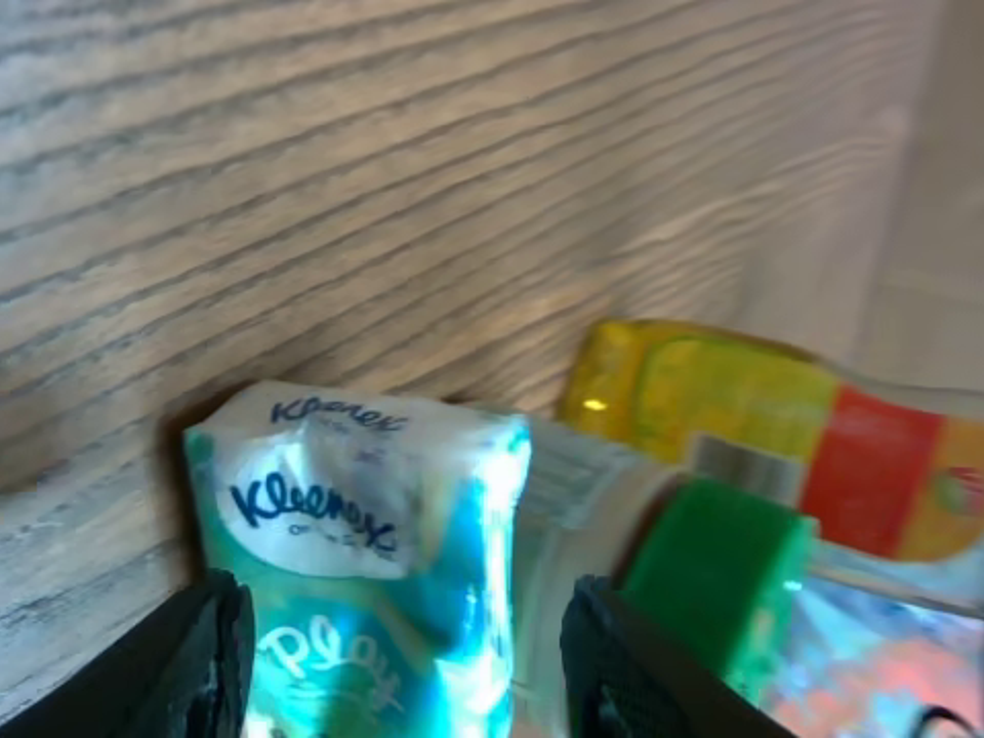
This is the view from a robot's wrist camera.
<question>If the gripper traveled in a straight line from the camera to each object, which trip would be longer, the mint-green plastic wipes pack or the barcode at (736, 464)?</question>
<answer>the barcode</answer>
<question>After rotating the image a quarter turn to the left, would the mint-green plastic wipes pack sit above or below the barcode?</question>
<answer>below</answer>
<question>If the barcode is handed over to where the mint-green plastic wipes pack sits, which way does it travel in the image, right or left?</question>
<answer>left</answer>
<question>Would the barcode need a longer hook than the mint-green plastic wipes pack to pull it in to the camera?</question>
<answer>yes</answer>
